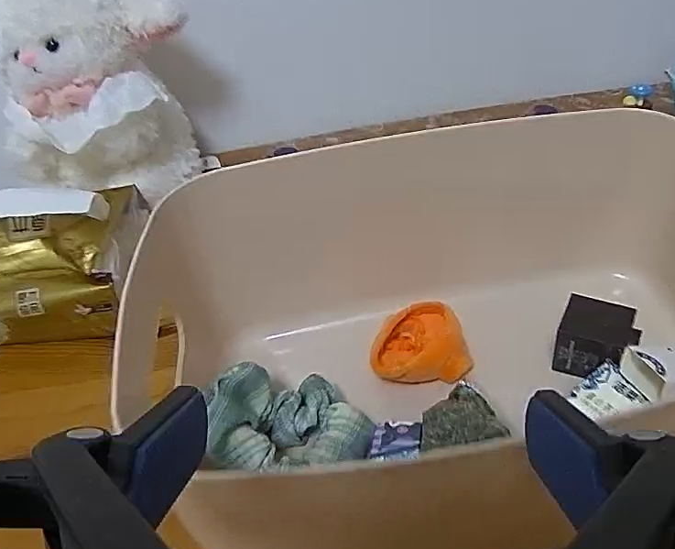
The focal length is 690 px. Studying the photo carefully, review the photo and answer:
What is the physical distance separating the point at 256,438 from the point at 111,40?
31.4 centimetres

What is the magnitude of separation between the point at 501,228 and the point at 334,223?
0.099m

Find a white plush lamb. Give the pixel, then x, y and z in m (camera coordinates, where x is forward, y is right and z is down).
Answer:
(93, 79), at (0.467, -0.180, -0.141)

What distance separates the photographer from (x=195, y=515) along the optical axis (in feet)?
0.724

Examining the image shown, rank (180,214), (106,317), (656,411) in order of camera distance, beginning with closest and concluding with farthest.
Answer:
1. (656,411)
2. (180,214)
3. (106,317)

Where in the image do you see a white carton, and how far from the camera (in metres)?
(670, 372), 0.308 metres

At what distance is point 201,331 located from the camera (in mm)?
374

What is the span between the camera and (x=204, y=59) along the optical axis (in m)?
0.580

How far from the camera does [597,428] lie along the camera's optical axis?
117mm

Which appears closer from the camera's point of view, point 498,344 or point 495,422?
point 495,422

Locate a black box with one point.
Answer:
(594, 335)

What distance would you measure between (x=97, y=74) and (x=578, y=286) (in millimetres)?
366

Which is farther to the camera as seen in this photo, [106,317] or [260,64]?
[260,64]

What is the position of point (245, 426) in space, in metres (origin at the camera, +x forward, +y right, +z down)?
(0.322, -0.044, 0.073)

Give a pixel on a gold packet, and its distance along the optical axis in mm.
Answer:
[38,280], 429 mm

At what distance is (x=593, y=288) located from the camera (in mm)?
411

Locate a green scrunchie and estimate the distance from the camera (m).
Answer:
(281,418), 0.345 m

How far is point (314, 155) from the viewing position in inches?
14.18

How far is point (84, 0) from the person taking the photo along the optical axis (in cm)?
44.4

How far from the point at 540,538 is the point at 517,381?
12.4 centimetres

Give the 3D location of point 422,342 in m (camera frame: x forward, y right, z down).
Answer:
(0.374, 0.047, 0.037)

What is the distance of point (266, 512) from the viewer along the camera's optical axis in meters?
0.215
